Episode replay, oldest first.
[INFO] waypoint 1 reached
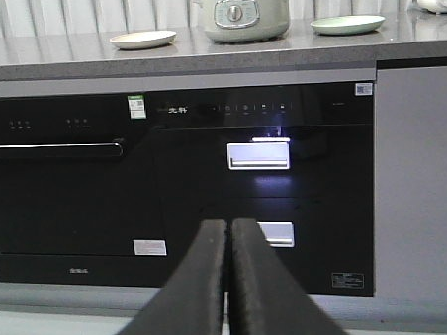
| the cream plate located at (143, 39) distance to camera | 5 feet |
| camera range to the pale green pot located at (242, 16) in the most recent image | 4 feet |
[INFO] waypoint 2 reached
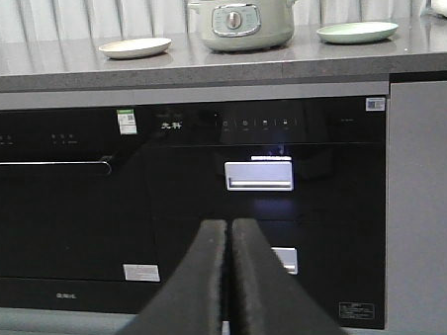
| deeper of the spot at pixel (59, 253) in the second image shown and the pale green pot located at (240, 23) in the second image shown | the spot at pixel (59, 253) in the second image shown |
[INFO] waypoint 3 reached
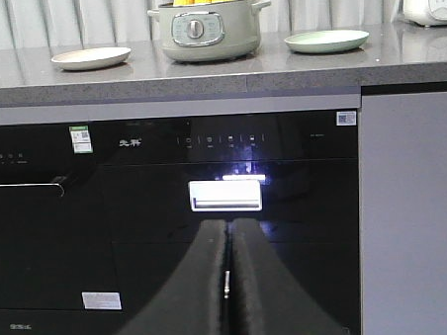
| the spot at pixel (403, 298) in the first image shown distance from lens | 5 feet |
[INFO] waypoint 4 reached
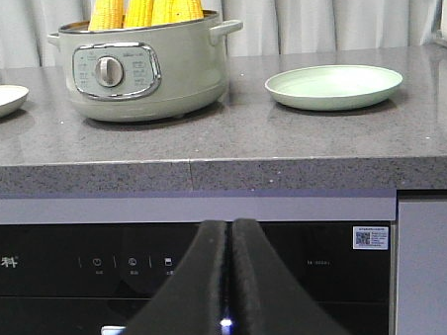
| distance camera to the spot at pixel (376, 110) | 2 feet |
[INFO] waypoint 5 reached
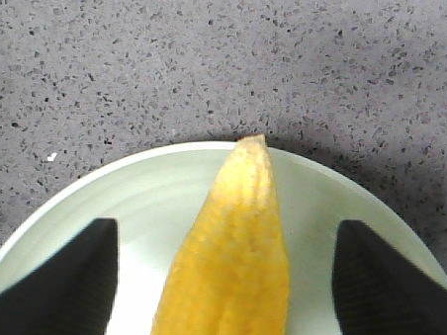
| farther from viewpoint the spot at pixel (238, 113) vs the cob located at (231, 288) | the spot at pixel (238, 113) |
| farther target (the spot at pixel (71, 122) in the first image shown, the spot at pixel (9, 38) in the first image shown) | the spot at pixel (9, 38) in the first image shown |
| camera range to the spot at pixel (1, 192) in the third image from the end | 4 feet |
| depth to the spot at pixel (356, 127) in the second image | 4 feet |
